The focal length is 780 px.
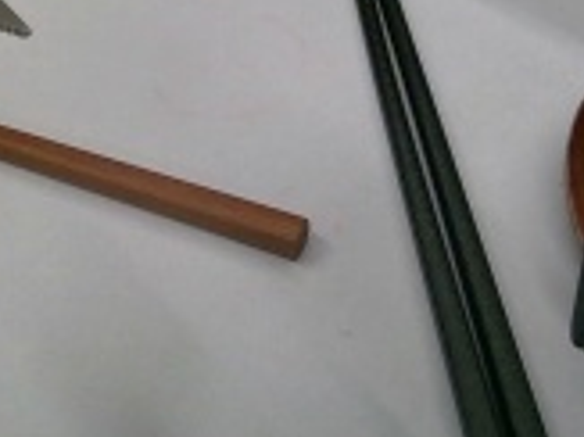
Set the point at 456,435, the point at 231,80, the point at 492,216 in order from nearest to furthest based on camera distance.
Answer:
the point at 456,435 → the point at 492,216 → the point at 231,80

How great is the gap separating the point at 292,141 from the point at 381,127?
0.067ft

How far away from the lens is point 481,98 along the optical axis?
18.2 cm

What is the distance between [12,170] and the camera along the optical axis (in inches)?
6.78

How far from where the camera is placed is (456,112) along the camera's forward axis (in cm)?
17.9

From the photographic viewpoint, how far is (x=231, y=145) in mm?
175

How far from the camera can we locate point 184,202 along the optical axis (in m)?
0.160

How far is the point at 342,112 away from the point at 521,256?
5.1cm

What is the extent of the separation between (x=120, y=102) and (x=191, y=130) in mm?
21

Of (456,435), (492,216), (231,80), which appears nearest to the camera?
(456,435)

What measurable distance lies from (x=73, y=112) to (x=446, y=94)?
88mm

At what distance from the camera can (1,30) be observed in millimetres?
203

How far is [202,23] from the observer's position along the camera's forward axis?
202 millimetres

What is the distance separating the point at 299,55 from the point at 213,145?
0.036 metres

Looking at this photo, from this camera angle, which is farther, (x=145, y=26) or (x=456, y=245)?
(x=145, y=26)

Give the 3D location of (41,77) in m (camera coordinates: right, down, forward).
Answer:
(-0.064, -0.036, 0.191)

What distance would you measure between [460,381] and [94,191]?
0.084 m

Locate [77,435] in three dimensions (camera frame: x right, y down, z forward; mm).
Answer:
(-38, 38, 135)

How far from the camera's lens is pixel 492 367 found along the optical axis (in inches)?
5.49

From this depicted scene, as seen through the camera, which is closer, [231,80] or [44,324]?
[44,324]

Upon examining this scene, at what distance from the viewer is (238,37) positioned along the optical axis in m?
0.197

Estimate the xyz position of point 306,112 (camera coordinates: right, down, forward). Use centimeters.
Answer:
(0.3, -2.5, 18.1)

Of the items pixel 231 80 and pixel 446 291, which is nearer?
pixel 446 291
